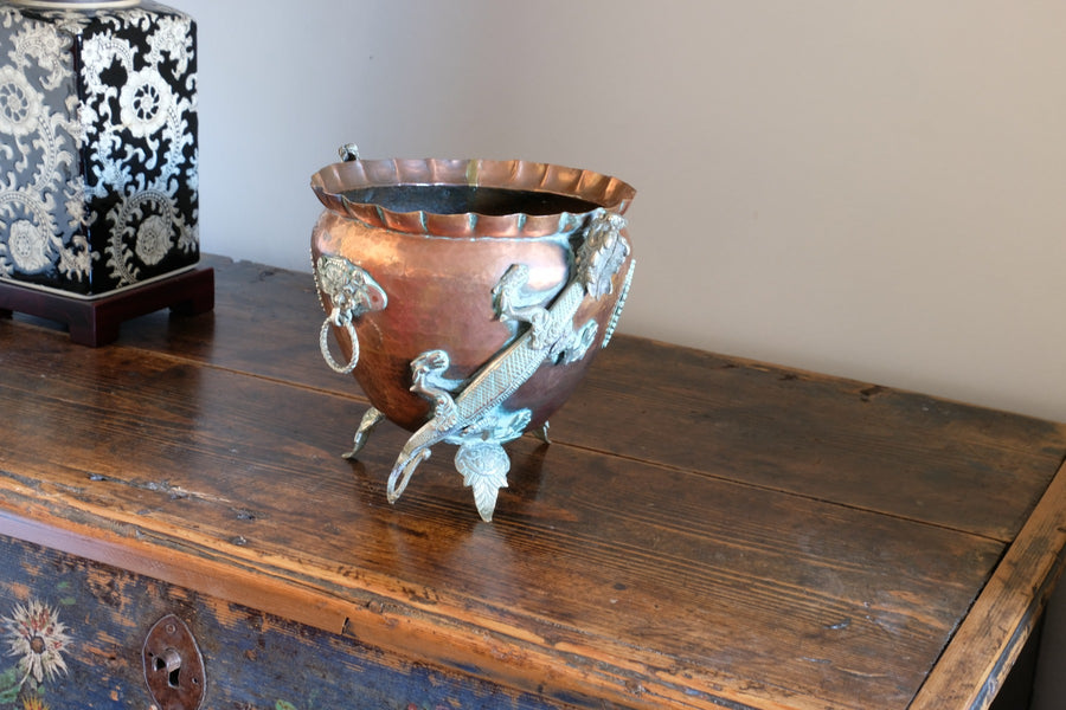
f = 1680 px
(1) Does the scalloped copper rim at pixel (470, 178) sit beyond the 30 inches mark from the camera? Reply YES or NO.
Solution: YES
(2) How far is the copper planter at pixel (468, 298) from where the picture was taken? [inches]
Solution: Roughly 46.1 inches
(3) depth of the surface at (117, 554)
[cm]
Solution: Roughly 123.1 centimetres
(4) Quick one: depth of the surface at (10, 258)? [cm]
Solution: Roughly 157.2 centimetres
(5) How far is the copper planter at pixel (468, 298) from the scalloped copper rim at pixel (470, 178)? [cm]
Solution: Roughly 19.7 centimetres
